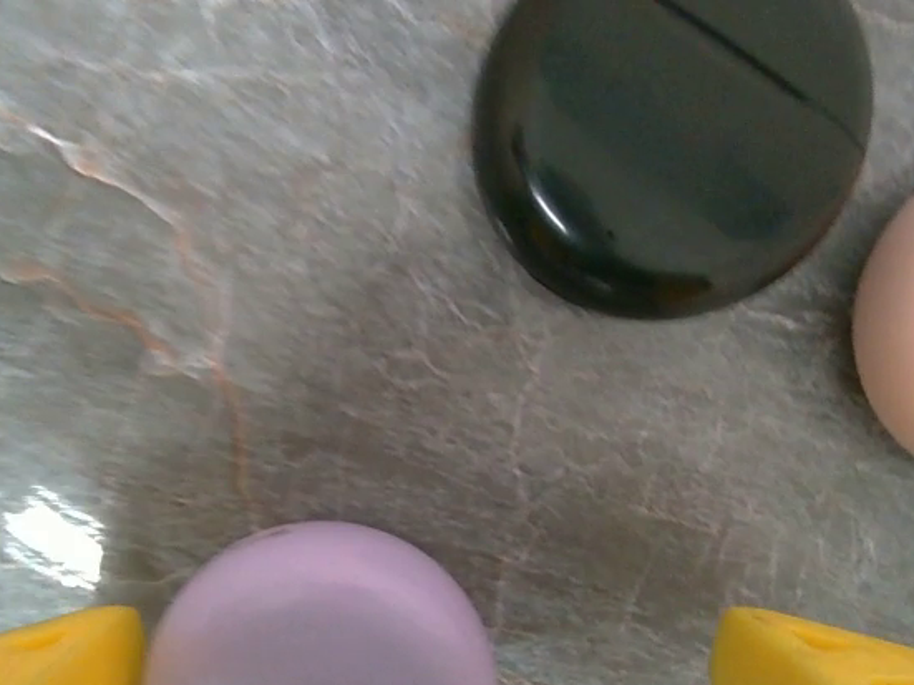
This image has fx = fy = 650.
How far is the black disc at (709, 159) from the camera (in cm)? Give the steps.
Physical size: about 4.7 cm
Edges: (473, 159), (863, 159)
Size in pixels = 863 - 473 = 390 px
Distance = focal length * physical size / size in pixels = 650 * 4.7 / 390 = 7.8 cm
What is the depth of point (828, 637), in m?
0.079
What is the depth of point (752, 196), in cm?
7.6
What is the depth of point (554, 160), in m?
0.075
